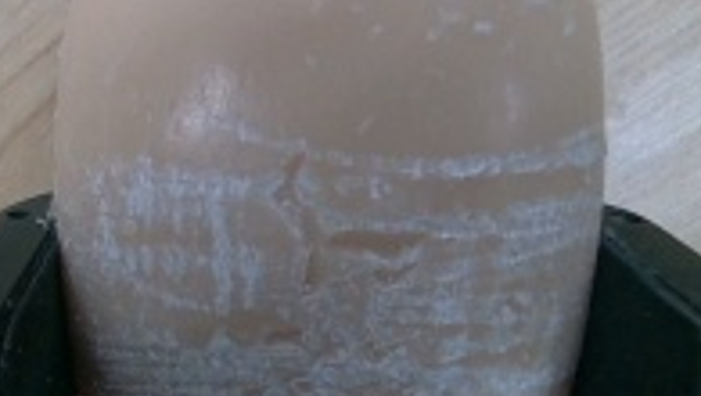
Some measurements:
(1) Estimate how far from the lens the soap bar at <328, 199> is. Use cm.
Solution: 6
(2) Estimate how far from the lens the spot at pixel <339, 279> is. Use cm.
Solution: 7
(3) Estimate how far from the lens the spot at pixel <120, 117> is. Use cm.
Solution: 6
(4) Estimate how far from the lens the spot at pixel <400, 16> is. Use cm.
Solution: 6
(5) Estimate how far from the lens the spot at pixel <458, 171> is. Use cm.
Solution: 7
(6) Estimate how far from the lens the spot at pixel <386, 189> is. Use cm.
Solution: 7
